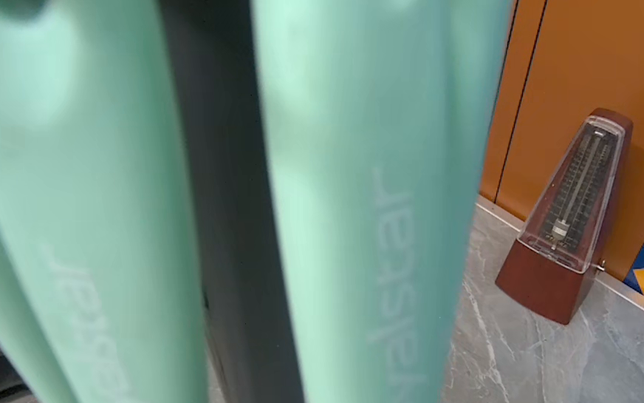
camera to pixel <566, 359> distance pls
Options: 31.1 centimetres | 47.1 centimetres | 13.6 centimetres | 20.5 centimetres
47.1 centimetres
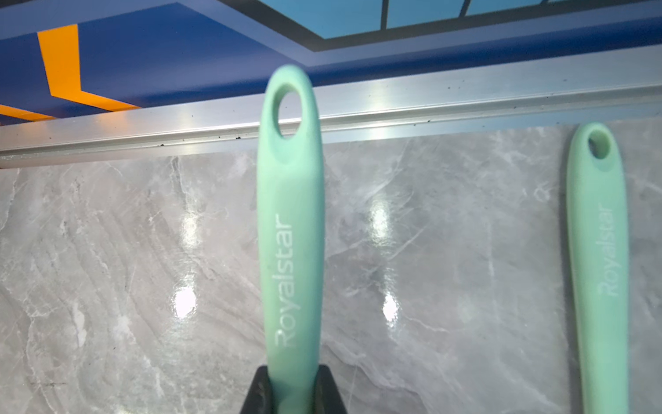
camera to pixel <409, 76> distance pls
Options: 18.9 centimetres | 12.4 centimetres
18.9 centimetres
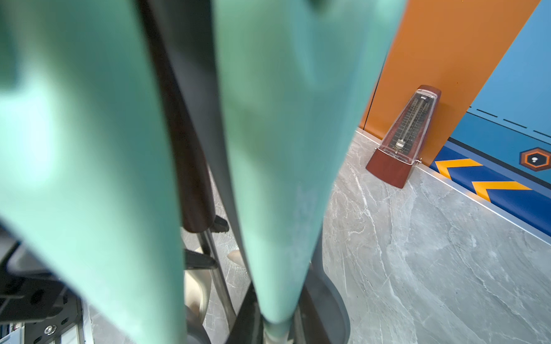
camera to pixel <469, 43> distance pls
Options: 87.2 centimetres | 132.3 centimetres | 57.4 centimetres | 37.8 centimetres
37.8 centimetres
